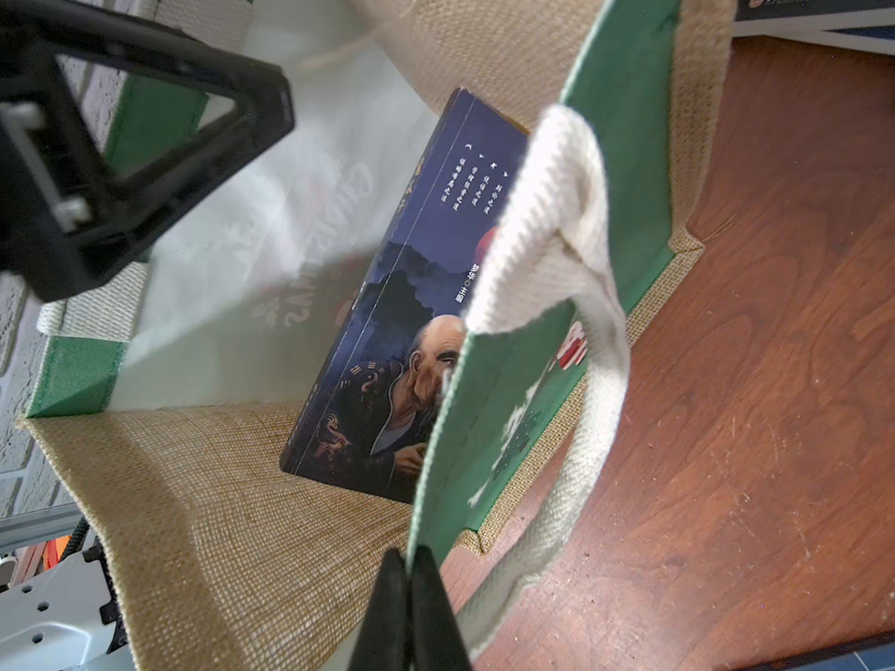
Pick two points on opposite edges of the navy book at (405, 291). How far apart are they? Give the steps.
Physical size ≈ 20.5 cm
Edges: (343, 487), (470, 93)
Apparent size = √((470 − 343)² + (487 − 93)²) = 414 px
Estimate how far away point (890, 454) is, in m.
0.203
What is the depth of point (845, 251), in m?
0.214
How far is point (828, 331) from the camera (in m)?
0.217
